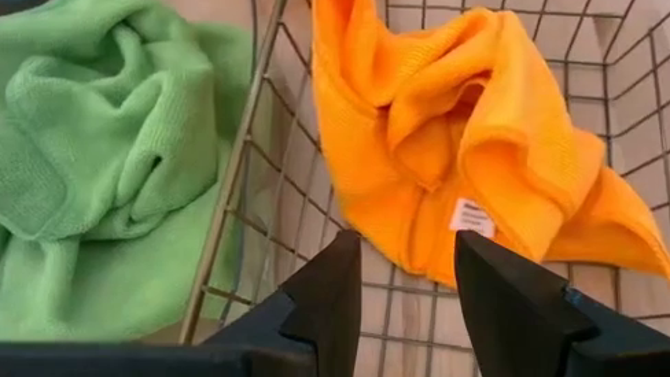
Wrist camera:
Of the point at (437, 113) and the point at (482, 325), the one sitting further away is the point at (437, 113).
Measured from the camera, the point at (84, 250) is 0.234 m away.
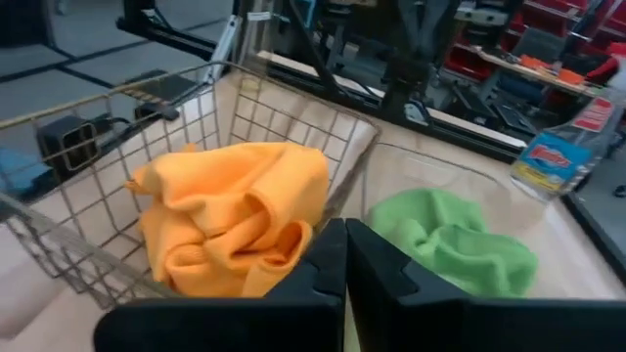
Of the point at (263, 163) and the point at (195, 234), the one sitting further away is the point at (263, 163).
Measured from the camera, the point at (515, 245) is 0.277 m away.
